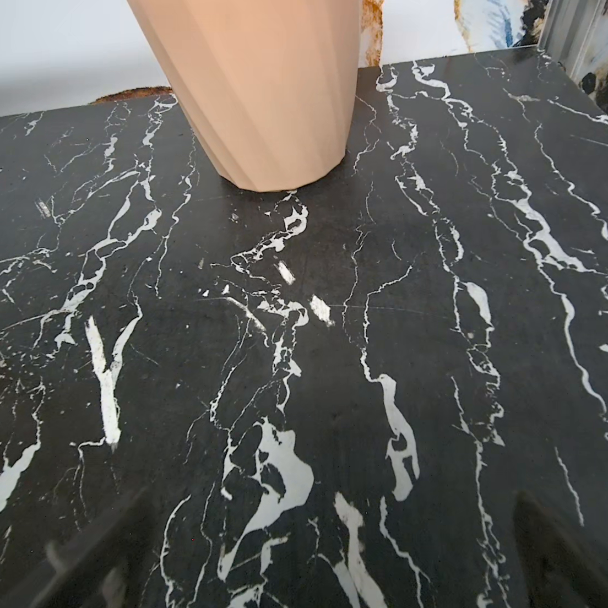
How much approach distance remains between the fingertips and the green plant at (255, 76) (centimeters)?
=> 16.2 cm.
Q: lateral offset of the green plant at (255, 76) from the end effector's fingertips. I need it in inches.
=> 1.7 in to the left, approximately.
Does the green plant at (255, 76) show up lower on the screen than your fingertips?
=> No.
